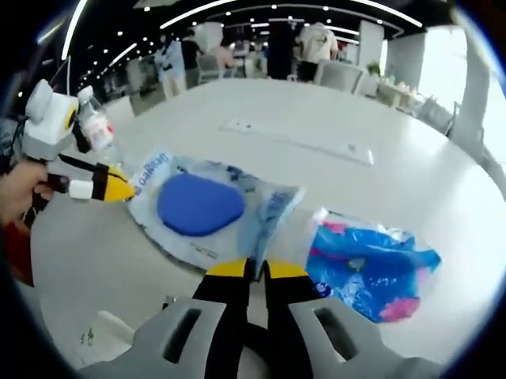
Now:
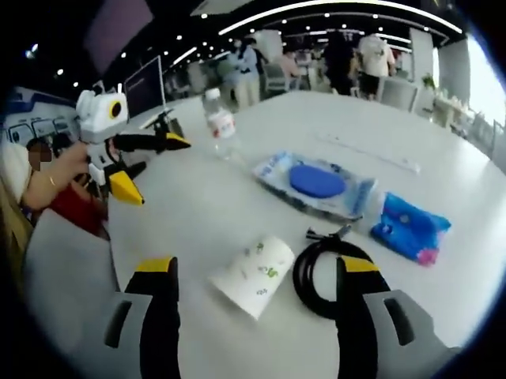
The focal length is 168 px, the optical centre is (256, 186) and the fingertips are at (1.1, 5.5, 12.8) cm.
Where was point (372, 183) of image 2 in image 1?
[291, 198]
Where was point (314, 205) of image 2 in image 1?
[180, 255]
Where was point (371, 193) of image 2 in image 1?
[289, 216]
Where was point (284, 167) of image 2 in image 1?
[158, 182]
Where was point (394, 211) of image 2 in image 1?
[336, 256]
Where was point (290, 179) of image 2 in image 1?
[157, 205]
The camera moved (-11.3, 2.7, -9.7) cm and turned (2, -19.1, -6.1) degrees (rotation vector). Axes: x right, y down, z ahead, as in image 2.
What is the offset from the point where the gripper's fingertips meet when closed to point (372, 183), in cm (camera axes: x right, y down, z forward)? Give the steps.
Match in image 1: (291, 198)
Lens distortion: noticeable, but triangulation still works here
Corrected for the turn = (291, 198) rotated by (-2, 19.1, 6.1) degrees = (354, 214)
Shift in y = 214 − 183 = 31 px
Pixels from centre = 214 − 186 = 28 px
Depth = (focal length × move down − pixels from centre × move ahead) / shift = (168 × 2.7 − 28 × (-9.7)) / 31 = (453.6 − (-271.6)) / 31 = 725.2 / 31 = 23.4 cm
Right of the camera ≈ 19.6 cm
Down from the camera ≈ -0.5 cm
From the fingertips = (right, down, depth) − fingertips = (19.6, -0.5, 23.4) − (1.1, 5.5, 12.8) = (18.5, -6.0, 10.6) cm
Between the fingers? no
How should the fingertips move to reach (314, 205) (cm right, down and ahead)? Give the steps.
Match in image 1: (180, 255)
Lens distortion: too large to triangulate
Depth ≈ 23.4 cm
Right of the camera ≈ 8.4 cm
Down from the camera ≈ 2.8 cm
From the fingertips = (right, down, depth) − fingertips = (8.4, 2.8, 23.4) − (1.1, 5.5, 12.8) = (7.3, -2.7, 10.6) cm
Between the fingers? no
